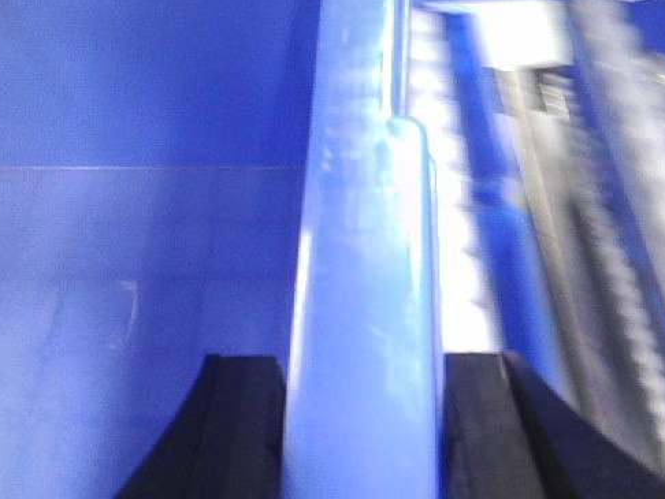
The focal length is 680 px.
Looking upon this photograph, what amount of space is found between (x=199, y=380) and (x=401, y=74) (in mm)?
76

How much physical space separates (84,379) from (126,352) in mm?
19

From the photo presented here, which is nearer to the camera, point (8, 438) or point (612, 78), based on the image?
point (8, 438)

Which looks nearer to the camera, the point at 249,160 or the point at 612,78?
the point at 249,160

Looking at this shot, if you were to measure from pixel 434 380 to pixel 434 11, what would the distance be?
489mm

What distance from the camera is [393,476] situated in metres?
0.094

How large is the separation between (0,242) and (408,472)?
10.51 inches

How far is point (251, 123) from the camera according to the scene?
0.297 meters

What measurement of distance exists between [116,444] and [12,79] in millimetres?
150

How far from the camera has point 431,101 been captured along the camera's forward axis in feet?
1.577

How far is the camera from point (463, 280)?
1.214 ft

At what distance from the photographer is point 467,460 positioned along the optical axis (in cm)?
9.1

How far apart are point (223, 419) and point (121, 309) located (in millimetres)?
206

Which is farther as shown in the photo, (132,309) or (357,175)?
(132,309)

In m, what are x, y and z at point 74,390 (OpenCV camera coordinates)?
(-0.101, 0.055, 0.275)

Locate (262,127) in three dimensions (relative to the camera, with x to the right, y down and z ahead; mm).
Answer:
(-31, -54, 300)

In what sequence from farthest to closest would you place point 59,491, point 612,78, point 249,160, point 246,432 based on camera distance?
1. point 612,78
2. point 249,160
3. point 59,491
4. point 246,432

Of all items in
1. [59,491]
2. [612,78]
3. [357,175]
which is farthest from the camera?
[612,78]

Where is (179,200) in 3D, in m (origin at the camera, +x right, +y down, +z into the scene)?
(-0.070, -0.023, 0.315)

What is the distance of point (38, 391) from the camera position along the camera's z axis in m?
0.276

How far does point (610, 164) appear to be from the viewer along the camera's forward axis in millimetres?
467

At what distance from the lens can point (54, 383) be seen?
277mm

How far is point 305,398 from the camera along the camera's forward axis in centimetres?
10.1
